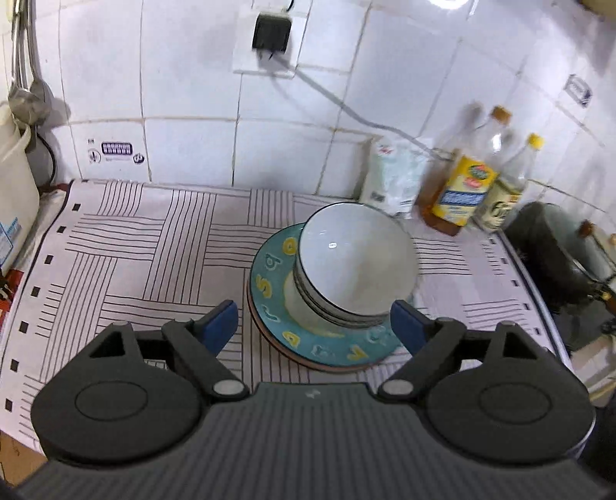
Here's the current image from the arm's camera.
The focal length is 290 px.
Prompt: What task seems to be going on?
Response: Stacking dishes

Prompt: What's the spatial distance between the point at (199,96) and the striped mat at (127,254), in mm?
Response: 226 mm

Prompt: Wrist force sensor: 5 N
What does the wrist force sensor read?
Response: 5 N

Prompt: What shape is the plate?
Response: The plate is round.

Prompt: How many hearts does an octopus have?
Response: Three hearts

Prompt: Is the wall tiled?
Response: Yes, it is.

